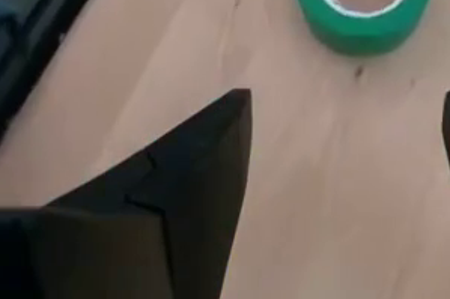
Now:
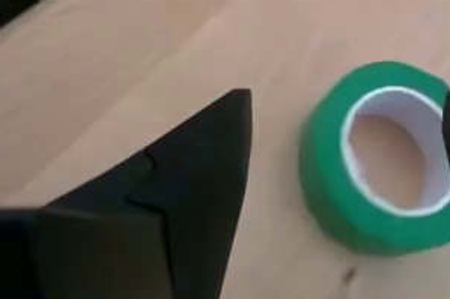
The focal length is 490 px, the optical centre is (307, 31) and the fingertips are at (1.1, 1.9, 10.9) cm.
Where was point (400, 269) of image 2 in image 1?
[395, 54]
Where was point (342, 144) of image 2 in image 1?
out of view
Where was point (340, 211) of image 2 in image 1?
[333, 30]
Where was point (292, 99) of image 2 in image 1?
out of view
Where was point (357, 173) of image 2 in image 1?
[336, 2]
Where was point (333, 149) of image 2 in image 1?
out of view
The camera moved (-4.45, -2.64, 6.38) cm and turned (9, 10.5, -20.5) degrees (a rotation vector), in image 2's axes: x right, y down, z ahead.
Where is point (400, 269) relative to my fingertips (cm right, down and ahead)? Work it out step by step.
Match in image 1: (395, 54)
Lens distortion: small
With the camera's turn undone = (395, 54) rotated by (-9, -10.5, 20.5) degrees = (279, 144)
Shift in y = 144 - 269 = -125 px
Pixels from centre = 144 - 31 = 113 px
Depth = (focal length * move down - pixels from centre * move ahead) / shift = (490 * (-2.64) - 113 * 6.38) / (-125) = (-1293.6 - 720.94) / (-125) = -2014.54 / (-125) = 16.1 cm
Right of the camera = (x - centre x) * depth / focal length = (400 - 307) * 16.1 / 490 = 3.1 cm
Down from the camera = (y - centre y) * depth / focal length = (269 - 31) * 16.1 / 490 = 7.8 cm
From the fingertips = (right, down, depth) - fingertips = (3.1, 7.8, 16.1) - (1.1, 1.9, 10.9) = (2.0, 5.9, 5.2) cm
If I closed now, would that point be between the fingertips? no
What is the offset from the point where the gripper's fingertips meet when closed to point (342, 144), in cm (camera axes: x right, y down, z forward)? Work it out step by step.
Match in image 1: out of view, so can't triangulate
Depth by eye: about 15.3 cm
Right of the camera = (x - centre x) * depth / focal length = (342 - 307) * 15.3 / 490 = 1.1 cm
Down from the camera = (y - centre y) * depth / focal length = (144 - 31) * 15.3 / 490 = 3.5 cm
From the fingertips = (right, down, depth) - fingertips = (1.1, 3.5, 15.3) - (1.1, 1.9, 10.9) = (0.0, 1.6, 4.4) cm
If I closed now, would that point be between the fingertips? no
